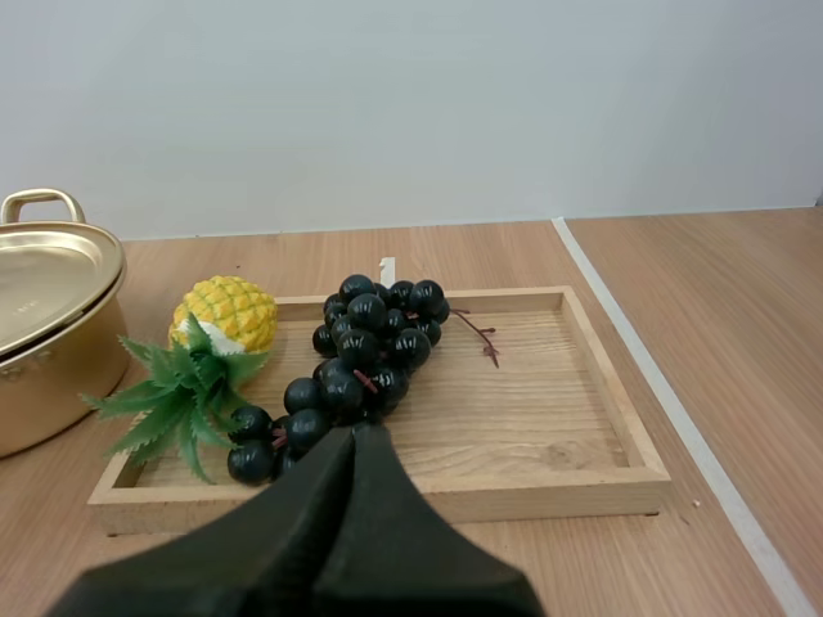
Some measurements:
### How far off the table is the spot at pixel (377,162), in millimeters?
65 millimeters.

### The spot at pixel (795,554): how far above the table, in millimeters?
0 millimeters.

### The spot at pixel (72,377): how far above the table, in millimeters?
36 millimeters.

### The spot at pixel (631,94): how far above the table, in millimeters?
114 millimeters.

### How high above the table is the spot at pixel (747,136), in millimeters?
74 millimeters.

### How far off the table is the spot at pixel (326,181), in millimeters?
49 millimeters.

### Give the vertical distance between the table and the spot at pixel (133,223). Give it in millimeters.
18 millimeters.

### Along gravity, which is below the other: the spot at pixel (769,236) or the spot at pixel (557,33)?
The spot at pixel (769,236).

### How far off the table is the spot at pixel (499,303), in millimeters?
17 millimeters.

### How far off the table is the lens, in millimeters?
218 millimeters.

